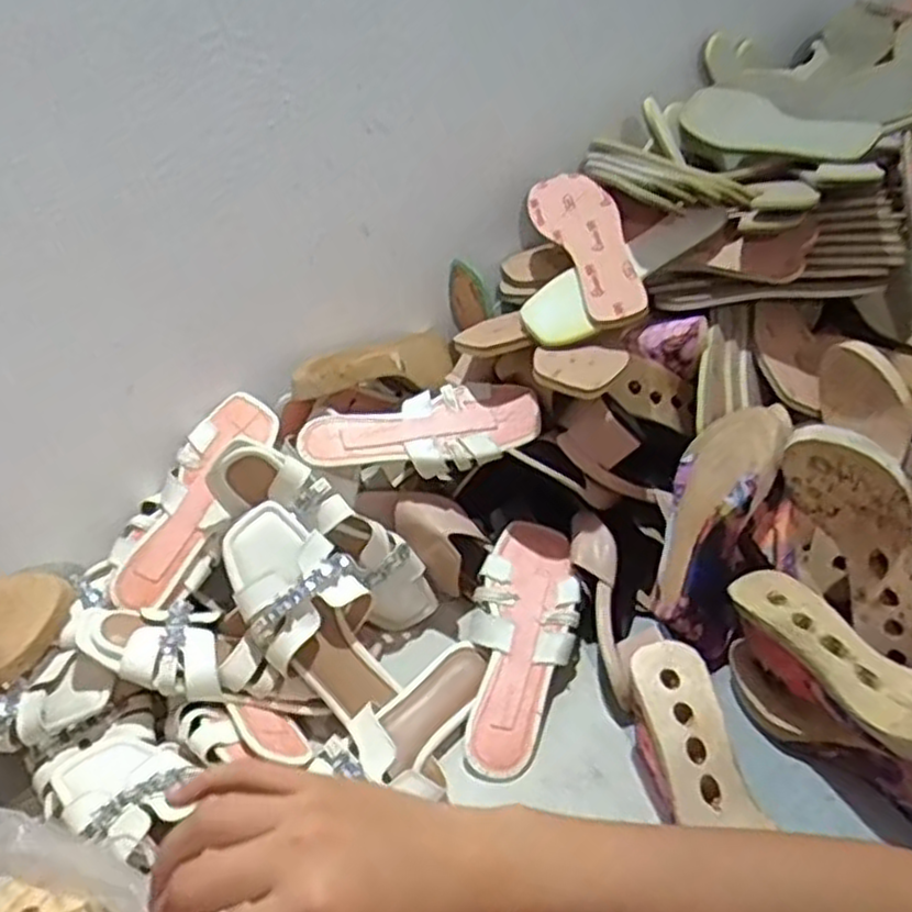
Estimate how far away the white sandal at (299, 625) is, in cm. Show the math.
Endpoints: (262, 503), (380, 706)
Physical size: about 20.6 cm
Size in the image = sqrt((380 - 262)^2 + (706 - 503)^2) = 235 px
Focal length: about 820 px
Distance = focal length * physical size / size in the image = 820 * 20.6 / 235 = 71.9 cm
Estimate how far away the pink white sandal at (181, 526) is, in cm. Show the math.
Endpoints: (257, 399), (126, 608)
Physical size: about 23.9 cm
Size in the image = sqrt((257 - 126)^2 + (608 - 399)^2) = 247 px
Distance = focal length * physical size / size in the image = 820 * 23.9 / 247 = 79.3 cm
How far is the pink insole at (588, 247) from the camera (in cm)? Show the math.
Endpoints: (552, 177), (637, 317)
Physical size: about 17.1 cm
Size in the image = sqrt((637 - 552)^2 + (317 - 177)^2) = 164 px
Distance = focal length * physical size / size in the image = 820 * 17.1 / 164 = 85.5 cm
